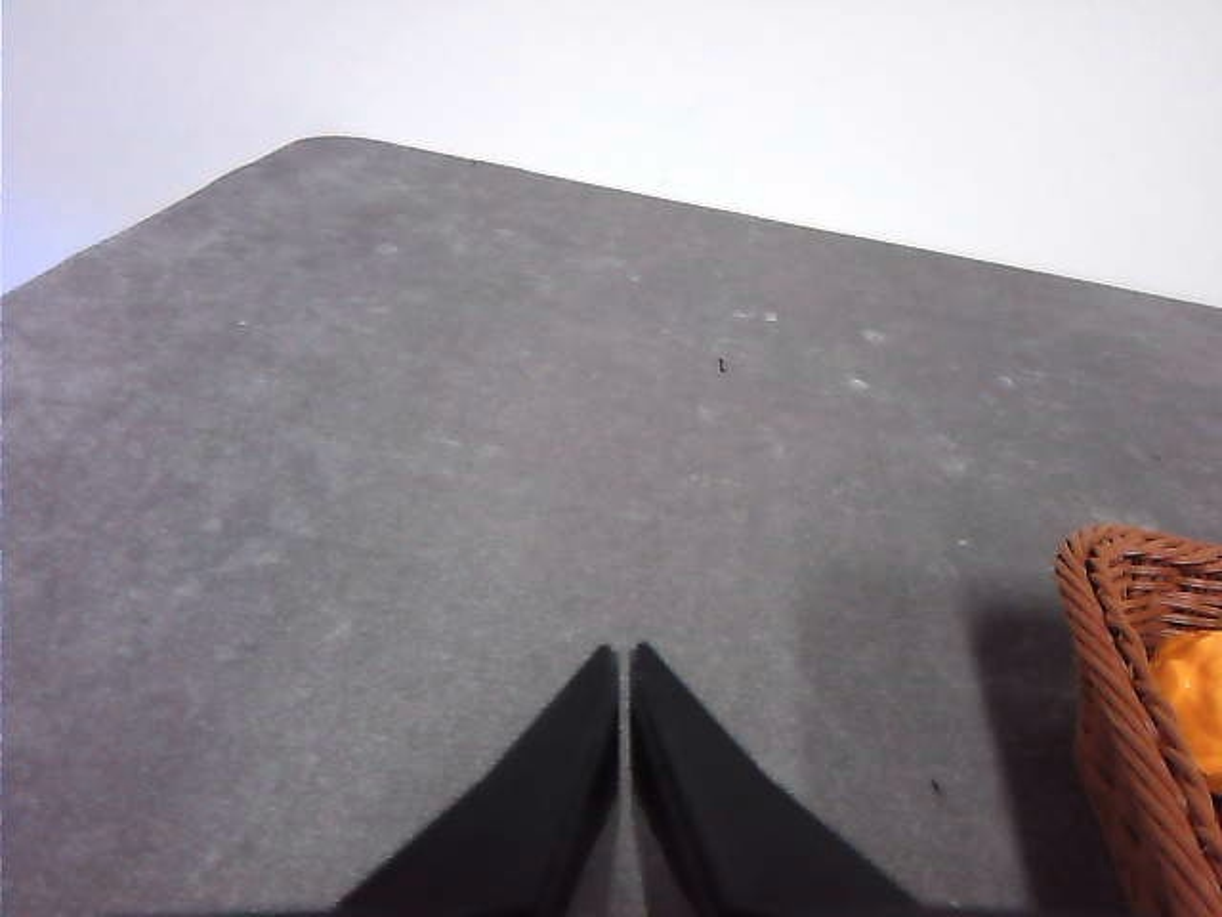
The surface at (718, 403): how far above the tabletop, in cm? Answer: 0.0 cm.
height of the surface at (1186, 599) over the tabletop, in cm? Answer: 5.1 cm.
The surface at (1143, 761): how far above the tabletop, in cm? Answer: 6.3 cm.
